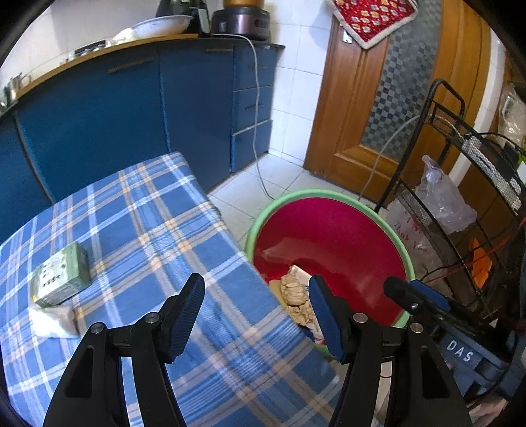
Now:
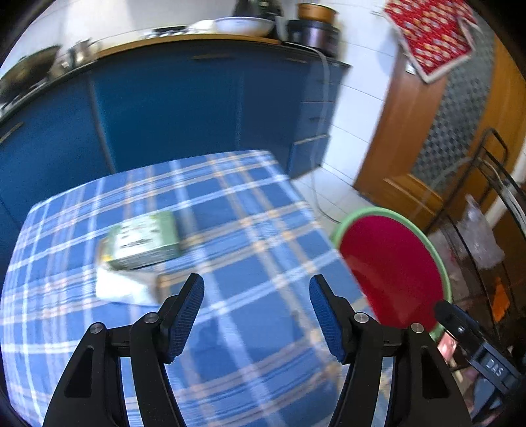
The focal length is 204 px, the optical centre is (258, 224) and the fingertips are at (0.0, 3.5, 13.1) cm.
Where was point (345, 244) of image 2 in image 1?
[274, 235]
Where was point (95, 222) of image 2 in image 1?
[31, 263]
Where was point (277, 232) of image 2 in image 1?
[174, 244]
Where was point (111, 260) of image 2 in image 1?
[37, 300]
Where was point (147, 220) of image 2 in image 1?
[59, 256]
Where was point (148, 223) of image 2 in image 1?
[59, 259]
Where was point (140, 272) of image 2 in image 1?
[60, 307]
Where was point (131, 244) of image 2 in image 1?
[48, 282]
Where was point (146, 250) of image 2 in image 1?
[58, 286]
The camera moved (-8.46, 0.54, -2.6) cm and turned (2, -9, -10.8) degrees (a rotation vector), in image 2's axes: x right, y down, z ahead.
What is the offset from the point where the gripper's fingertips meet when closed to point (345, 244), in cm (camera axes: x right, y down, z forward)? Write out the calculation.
Same point in image 1: (274, 235)
Lens distortion: too large to triangulate
Depth ≈ 34.2 cm
Right of the camera ≈ 15.6 cm
Down from the camera ≈ 3.6 cm
From the fingertips = (right, down, depth) - fingertips = (15.6, 3.6, 34.2) - (0.0, 3.5, 13.1) = (15.6, 0.1, 21.1) cm
Would the fingertips close on that exact spot? no
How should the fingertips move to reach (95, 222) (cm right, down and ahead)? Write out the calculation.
Same point in image 1: (31, 263)
Lens distortion: too large to triangulate
Depth ≈ 23.1 cm
Right of the camera ≈ -24.4 cm
Down from the camera ≈ -0.3 cm
From the fingertips = (right, down, depth) - fingertips = (-24.4, -0.3, 23.1) - (0.0, 3.5, 13.1) = (-24.4, -3.8, 10.0) cm
Would the fingertips close on that exact spot? no
